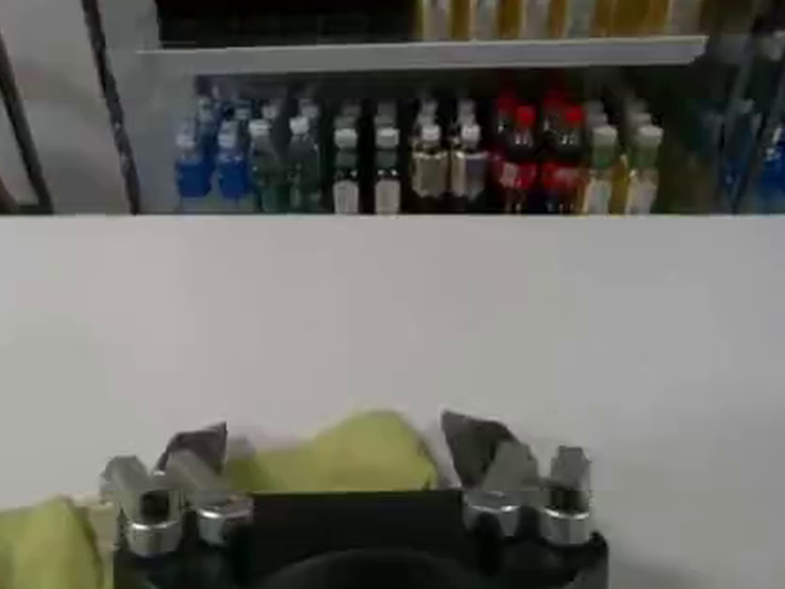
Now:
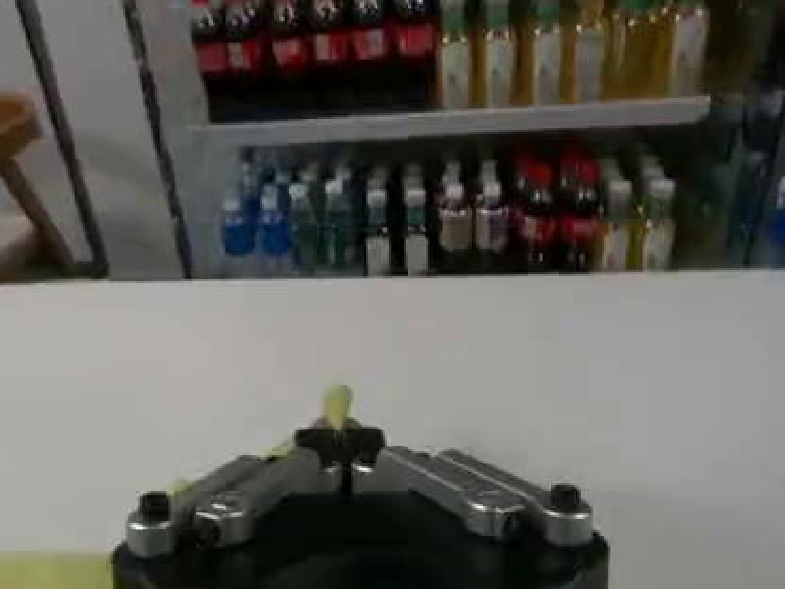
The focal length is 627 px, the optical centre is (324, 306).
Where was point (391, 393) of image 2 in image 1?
[393, 365]
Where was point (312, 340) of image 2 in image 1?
[286, 294]
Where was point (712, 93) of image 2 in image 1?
[710, 32]
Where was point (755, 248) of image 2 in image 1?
[742, 202]
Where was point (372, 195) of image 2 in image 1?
[341, 134]
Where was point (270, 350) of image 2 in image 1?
[232, 305]
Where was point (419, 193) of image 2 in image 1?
[392, 133]
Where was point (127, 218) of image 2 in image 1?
[70, 154]
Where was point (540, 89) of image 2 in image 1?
[528, 20]
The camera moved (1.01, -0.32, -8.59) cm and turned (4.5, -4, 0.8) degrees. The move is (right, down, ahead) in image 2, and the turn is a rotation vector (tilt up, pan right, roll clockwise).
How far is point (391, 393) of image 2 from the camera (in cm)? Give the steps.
Same point in image 1: (393, 365)
Lens distortion: small
Corrected for the turn = (393, 365) rotated by (-4.5, 4, -0.8) degrees = (440, 415)
Disparity in x = 440 − 391 = 49 px
Pixels from centre = 440 − 324 = 116 px
Depth = (focal length × move right − pixels from centre × move ahead) ÷ disparity = (627 × 1.01 − 116 × (-8.59)) ÷ 49 = (633.27 − (-996.44)) ÷ 49 = 1629.71 ÷ 49 = 33.3 cm
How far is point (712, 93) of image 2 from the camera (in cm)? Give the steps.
Same point in image 1: (710, 32)
Lens distortion: small
Corrected for the turn = (710, 32) rotated by (-4.5, 4, -0.8) degrees = (756, 72)
Disparity in x = 756 − 712 = 44 px
Pixels from centre = 756 − 324 = 432 px
Depth = (focal length × move right − pixels from centre × move ahead) ÷ disparity = (627 × 1.01 − 432 × (-8.59)) ÷ 44 = (633.27 − (-3710.88)) ÷ 44 = 4344.15 ÷ 44 = 98.7 cm
